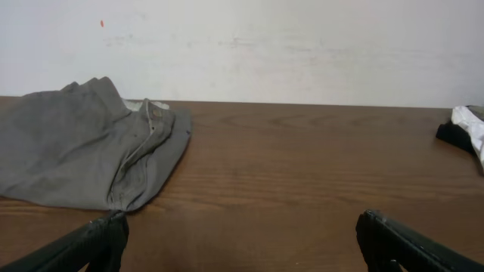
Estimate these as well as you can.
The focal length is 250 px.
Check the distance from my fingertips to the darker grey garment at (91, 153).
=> 30.8 centimetres
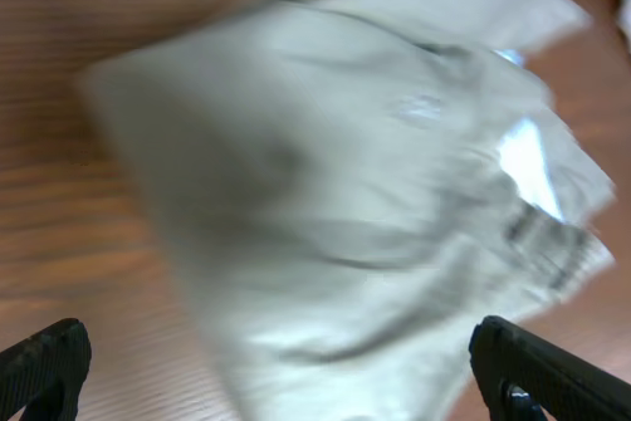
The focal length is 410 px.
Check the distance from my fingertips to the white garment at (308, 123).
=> 17.7 centimetres
